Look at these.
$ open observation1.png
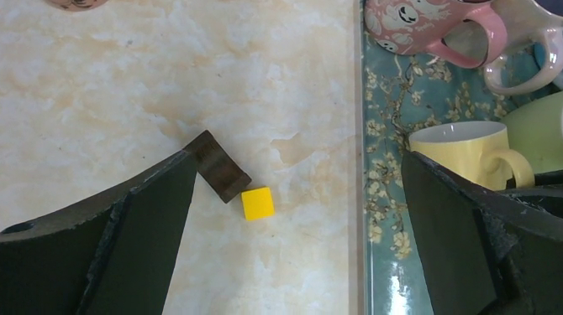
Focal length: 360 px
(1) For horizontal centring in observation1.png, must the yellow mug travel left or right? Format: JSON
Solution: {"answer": "left"}
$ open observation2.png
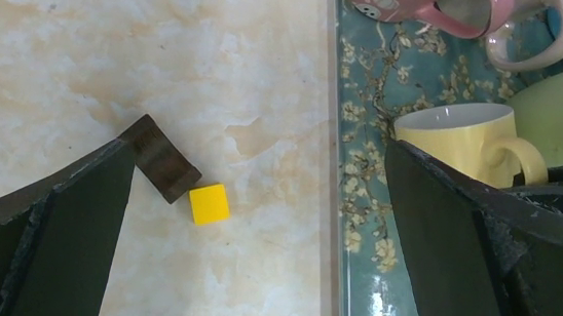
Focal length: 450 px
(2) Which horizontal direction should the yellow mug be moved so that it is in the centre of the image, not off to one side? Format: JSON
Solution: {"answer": "left"}
